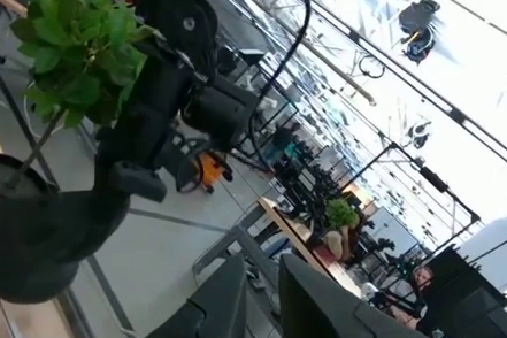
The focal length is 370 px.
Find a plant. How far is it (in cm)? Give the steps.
Pixel: (343, 216)
Edges: (326, 214), (355, 212)
Apparent size = sqrt((355 - 326)**2 + (214 - 212)**2) = 29 px
Real size ~ 20.1 cm
Depth = focal length * real size / apparent size = 370 * 20.1 / 29 = 256.4 cm
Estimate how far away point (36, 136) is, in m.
2.757
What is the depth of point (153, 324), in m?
2.208
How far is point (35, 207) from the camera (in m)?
0.458
